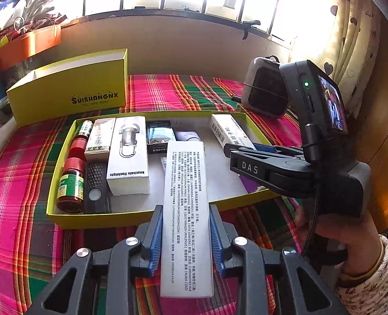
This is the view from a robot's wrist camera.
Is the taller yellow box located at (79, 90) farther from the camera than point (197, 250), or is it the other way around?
the taller yellow box located at (79, 90)

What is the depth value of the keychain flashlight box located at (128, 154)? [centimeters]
approx. 16.4 centimeters

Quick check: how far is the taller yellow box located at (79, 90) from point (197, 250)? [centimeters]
approx. 30.5 centimeters

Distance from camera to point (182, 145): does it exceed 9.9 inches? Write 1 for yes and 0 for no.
0

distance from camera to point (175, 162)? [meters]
approx. 0.131 meters

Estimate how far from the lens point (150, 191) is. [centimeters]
approx. 17.5 centimeters

